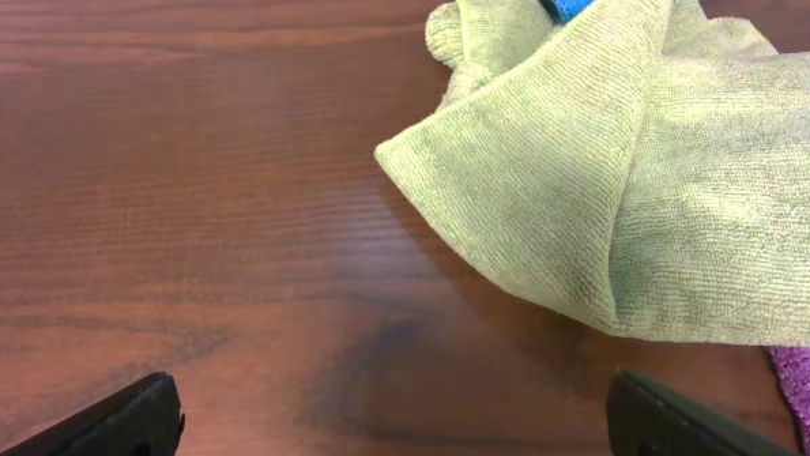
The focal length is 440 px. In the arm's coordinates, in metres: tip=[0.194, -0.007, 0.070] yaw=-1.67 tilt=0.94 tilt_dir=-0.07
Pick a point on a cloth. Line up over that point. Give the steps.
Cloth: pixel (610, 168)
Spot straight below the gripper: (396, 442)
Gap right in the picture: about 0.085 m
Gap up in the picture: about 0.094 m
Picture right, in the arm's axes = (cos(yaw), sin(yaw)) = (cos(-1.67), sin(-1.67)) = (-0.099, -0.995)
Picture up, in the arm's axes = (-sin(yaw), cos(yaw)) = (0.995, -0.099)
Move = gap right * picture right + gap up * picture up = 0.085 * (-0.099, -0.995) + 0.094 * (0.995, -0.099) = (0.085, -0.094) m
Goal = tip + move = (0.194, -0.007) + (0.085, -0.094) = (0.279, -0.101) m
Length of the move = sqrt(0.085^2 + (-0.094)^2) = 0.127 m
Lined up already (within 0.02 m)? 0.127 >= 0.02, so no
